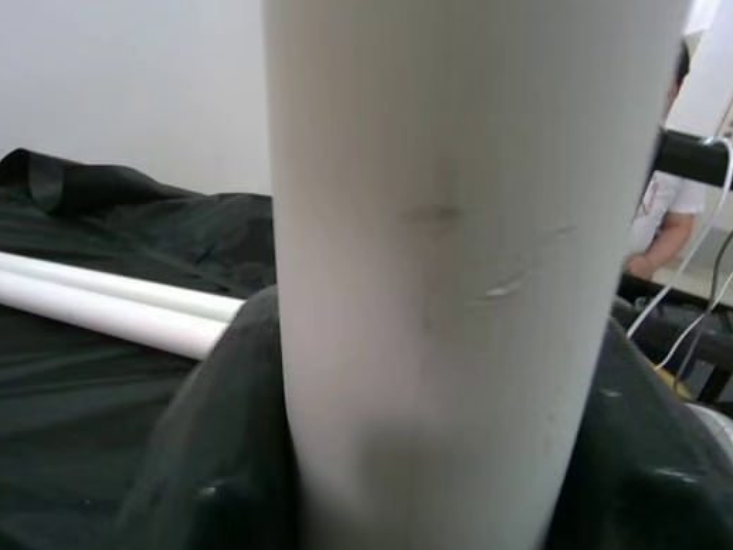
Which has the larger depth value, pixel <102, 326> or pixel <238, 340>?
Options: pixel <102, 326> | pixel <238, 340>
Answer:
pixel <102, 326>
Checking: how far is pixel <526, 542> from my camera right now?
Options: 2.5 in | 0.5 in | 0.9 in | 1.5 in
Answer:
2.5 in
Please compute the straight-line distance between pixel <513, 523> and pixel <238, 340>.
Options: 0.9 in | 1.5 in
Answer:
1.5 in
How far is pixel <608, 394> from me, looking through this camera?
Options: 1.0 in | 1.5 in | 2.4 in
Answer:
2.4 in
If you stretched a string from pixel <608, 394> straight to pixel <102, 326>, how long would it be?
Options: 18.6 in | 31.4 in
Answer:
18.6 in
